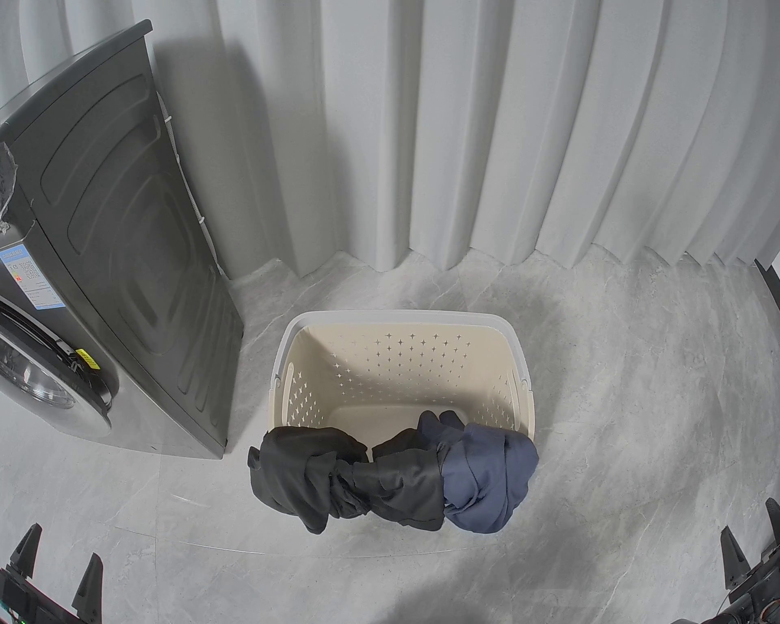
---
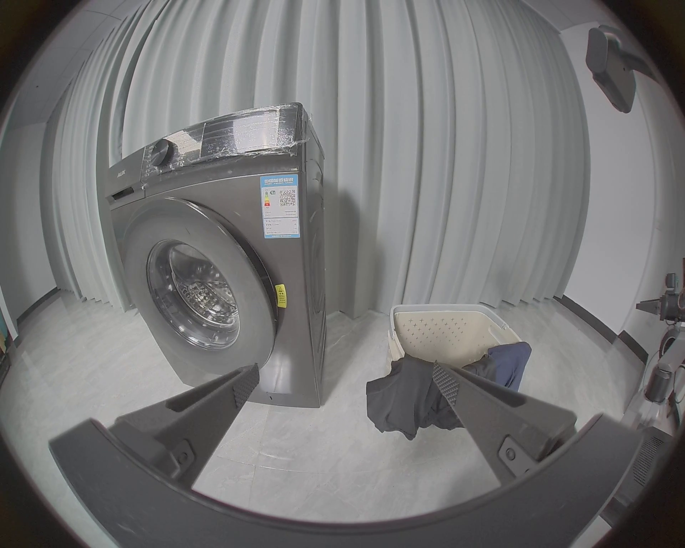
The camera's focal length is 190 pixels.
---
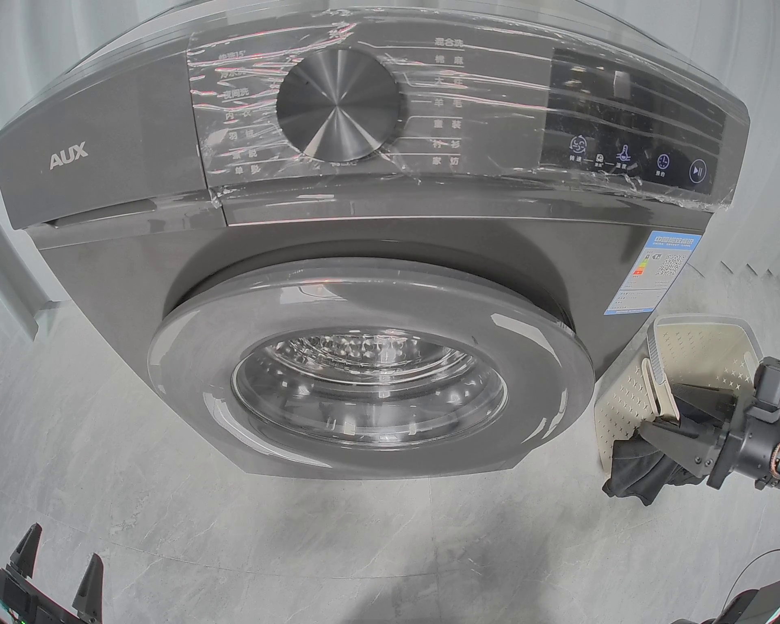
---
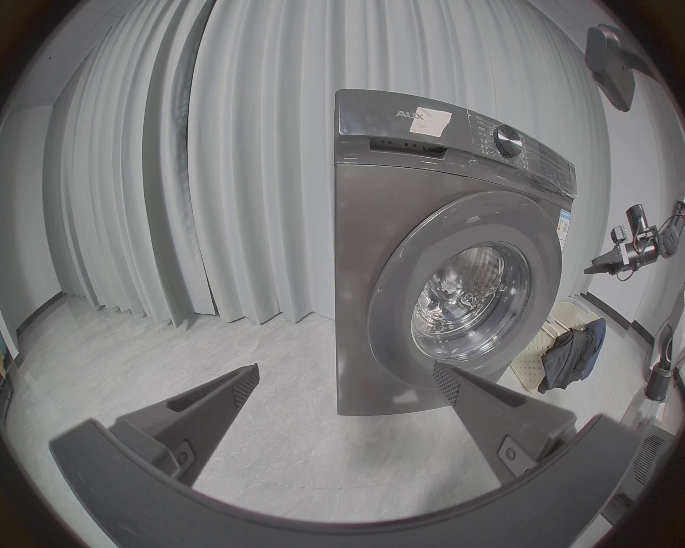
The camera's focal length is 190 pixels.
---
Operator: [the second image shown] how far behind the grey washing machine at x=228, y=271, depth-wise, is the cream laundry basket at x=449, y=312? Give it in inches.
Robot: 11
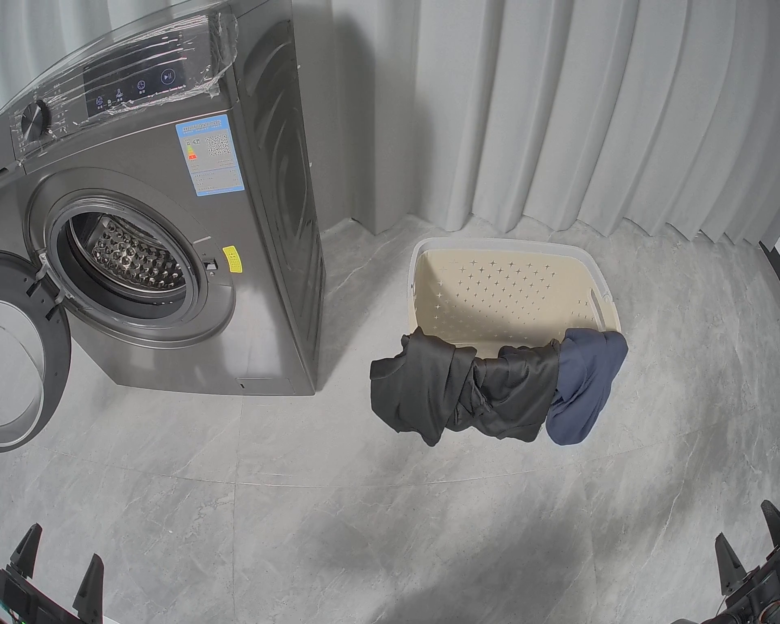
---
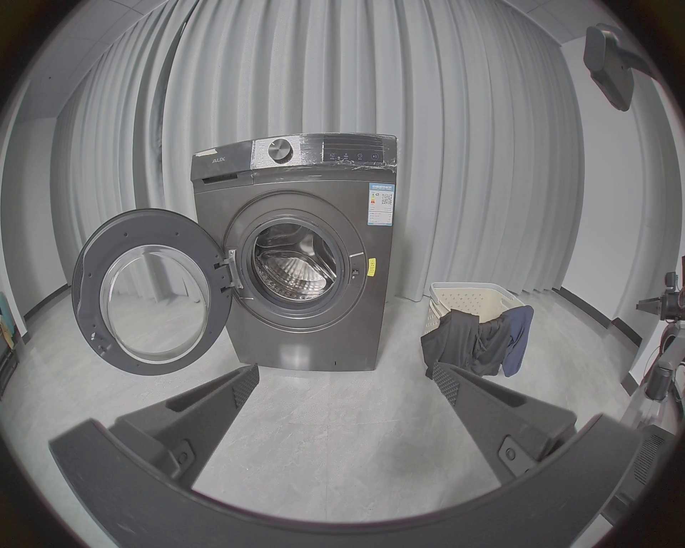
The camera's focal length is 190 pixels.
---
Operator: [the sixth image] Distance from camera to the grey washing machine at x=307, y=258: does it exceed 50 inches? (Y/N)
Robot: N.
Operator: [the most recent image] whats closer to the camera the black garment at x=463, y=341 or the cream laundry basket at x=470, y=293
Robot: black garment
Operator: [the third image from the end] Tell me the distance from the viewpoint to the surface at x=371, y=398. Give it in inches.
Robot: 19
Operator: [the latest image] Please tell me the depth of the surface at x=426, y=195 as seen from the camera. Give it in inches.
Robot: 38
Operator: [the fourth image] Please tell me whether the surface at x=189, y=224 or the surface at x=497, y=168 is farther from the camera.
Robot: surface at x=189, y=224
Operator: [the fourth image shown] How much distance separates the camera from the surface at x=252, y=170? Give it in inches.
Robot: 28
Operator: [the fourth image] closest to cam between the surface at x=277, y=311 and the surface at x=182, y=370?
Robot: surface at x=182, y=370
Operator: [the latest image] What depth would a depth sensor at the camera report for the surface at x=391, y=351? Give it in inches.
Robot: 33
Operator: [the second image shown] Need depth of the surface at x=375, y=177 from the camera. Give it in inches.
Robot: 32
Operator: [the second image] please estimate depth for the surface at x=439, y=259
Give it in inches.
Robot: 40
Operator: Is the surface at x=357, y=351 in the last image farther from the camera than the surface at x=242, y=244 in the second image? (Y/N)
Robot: Y.
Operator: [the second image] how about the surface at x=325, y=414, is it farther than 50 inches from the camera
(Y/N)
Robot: N.
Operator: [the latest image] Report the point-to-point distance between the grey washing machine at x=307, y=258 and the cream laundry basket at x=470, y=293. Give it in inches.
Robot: 30
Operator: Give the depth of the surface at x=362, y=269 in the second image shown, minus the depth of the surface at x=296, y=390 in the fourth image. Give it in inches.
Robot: 12
